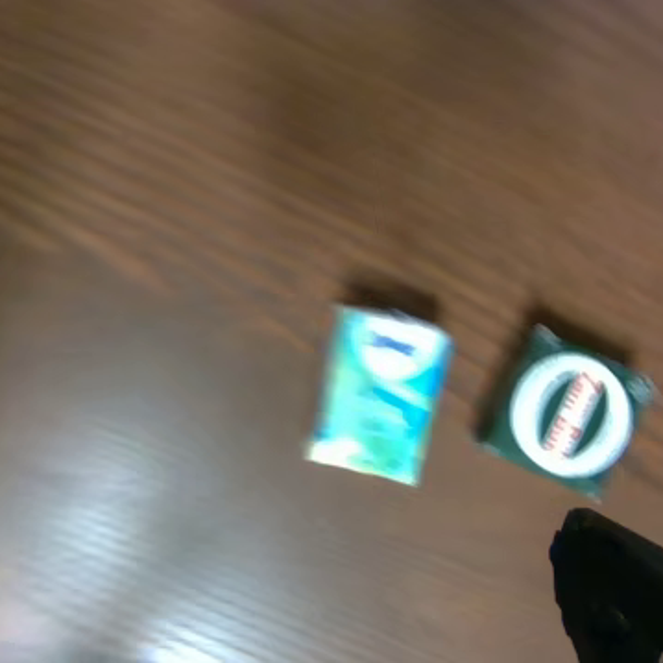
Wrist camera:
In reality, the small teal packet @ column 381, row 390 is 5.5cm wide.
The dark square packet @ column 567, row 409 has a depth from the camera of 28.4cm.
